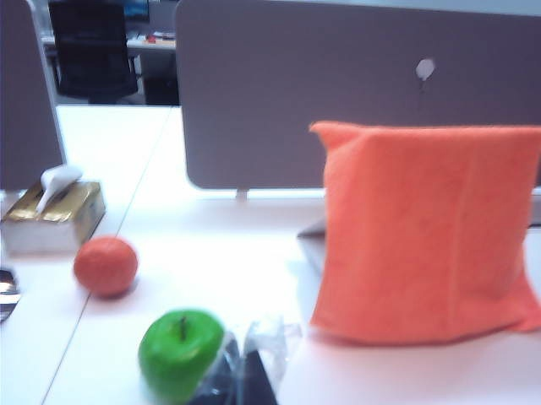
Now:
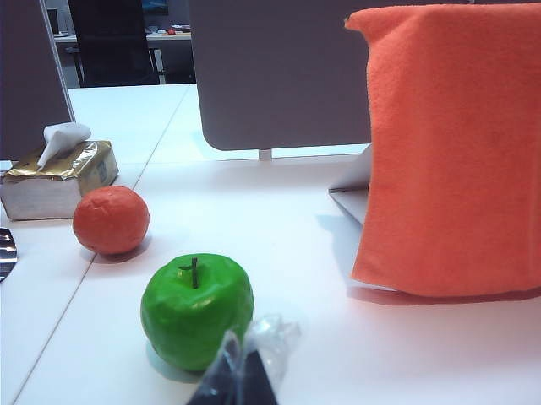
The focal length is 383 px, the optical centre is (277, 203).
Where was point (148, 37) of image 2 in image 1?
[128, 44]
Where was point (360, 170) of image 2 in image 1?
[322, 225]
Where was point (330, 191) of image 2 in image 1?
[298, 237]
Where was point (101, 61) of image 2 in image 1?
[80, 64]
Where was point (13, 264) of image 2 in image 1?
[15, 304]
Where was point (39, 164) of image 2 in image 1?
[38, 208]
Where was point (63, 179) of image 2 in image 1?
[61, 223]
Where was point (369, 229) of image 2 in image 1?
[324, 292]
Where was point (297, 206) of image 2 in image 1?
[268, 250]
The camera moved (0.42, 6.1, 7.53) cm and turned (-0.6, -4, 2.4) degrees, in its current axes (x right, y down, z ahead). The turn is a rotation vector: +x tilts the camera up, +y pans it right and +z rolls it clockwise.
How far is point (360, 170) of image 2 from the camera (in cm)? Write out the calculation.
In image 1: (322, 225)
Lens distortion: small
With the camera's turn undone = (322, 225) rotated by (0.6, 4, -2.4) degrees = (350, 219)
Shift in y = 219 − 170 = 49 px
Pixels from centre = 219 − 203 = 16 px
Depth = (focal length × move down − pixels from centre × move ahead) / shift = (383 × 6.1 − 16 × 7.53) / 49 = (2336.3 − 120.48) / 49 = 2215.82 / 49 = 45.2 cm
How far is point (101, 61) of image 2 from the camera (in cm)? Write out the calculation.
In image 1: (80, 64)
Lens distortion: small
With the camera's turn undone = (80, 64) rotated by (0.6, 4, -2.4) degrees = (107, 72)
Shift in y = 72 − 61 = 11 px
Pixels from centre = 72 − 203 = -131 px
Depth = (focal length × move down − pixels from centre × move ahead) / shift = (383 × 6.1 − (-131) × 7.53) / 11 = (2336.3 − (-986.43)) / 11 = 3322.73 / 11 = 302.1 cm
